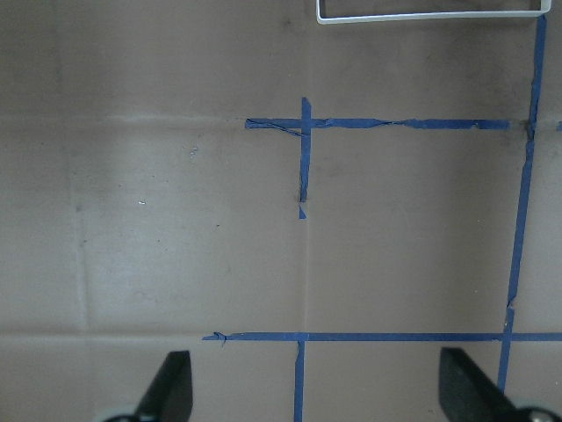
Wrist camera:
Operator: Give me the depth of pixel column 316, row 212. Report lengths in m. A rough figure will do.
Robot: Roughly 0.45m from the viewpoint.
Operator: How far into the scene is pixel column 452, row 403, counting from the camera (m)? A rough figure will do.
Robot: 0.13m or so.
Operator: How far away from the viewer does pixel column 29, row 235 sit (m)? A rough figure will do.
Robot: It's 0.45m away.
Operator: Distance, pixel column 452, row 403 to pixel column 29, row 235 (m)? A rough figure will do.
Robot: Straight line: 0.46m.
